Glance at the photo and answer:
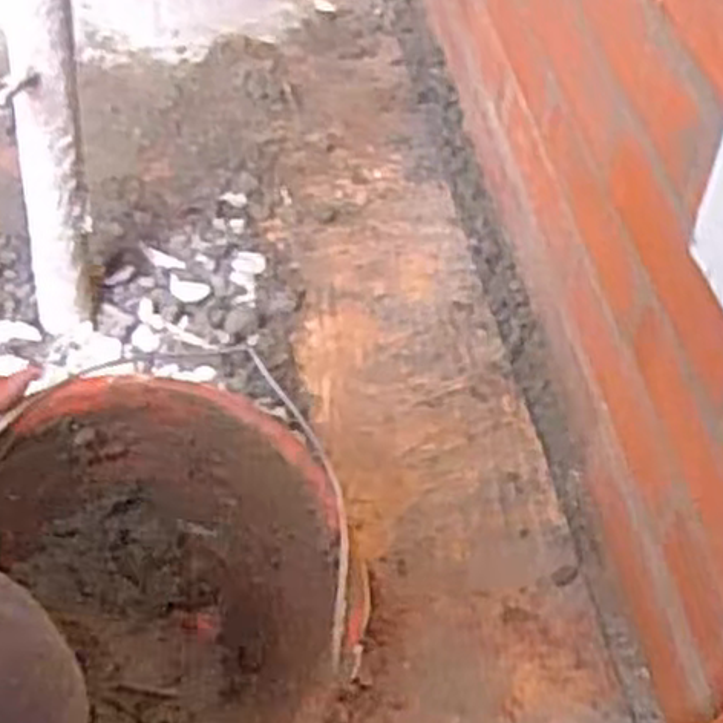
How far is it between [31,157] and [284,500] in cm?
34.8

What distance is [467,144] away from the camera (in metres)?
1.129

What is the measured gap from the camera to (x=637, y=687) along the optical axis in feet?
2.401

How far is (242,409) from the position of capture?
0.629 m

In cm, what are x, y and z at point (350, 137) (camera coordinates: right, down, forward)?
(-1.2, -22.9, 113.5)

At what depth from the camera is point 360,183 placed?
1088 millimetres

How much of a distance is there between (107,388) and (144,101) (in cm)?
60.9

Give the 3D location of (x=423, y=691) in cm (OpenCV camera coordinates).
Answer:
(4.0, 21.2, 72.1)

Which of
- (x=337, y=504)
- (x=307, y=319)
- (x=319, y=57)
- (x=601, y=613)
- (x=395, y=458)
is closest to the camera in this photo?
(x=337, y=504)

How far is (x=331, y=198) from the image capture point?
1070mm

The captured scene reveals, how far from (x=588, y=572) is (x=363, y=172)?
482 millimetres

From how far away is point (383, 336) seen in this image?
95.1cm

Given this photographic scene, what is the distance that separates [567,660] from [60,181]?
0.496 meters

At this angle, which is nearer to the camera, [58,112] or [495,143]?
[58,112]

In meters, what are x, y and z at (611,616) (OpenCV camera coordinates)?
(0.173, 0.176, 0.770)

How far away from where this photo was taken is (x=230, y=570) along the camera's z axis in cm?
67.8

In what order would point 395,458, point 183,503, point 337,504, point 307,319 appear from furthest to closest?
1. point 307,319
2. point 395,458
3. point 183,503
4. point 337,504

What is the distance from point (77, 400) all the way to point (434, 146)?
60.9 centimetres

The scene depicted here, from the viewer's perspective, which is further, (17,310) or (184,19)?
(184,19)

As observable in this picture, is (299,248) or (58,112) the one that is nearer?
(58,112)

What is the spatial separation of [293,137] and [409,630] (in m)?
0.563

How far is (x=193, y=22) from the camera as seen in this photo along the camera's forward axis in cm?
130.7

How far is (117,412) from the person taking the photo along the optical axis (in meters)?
0.634
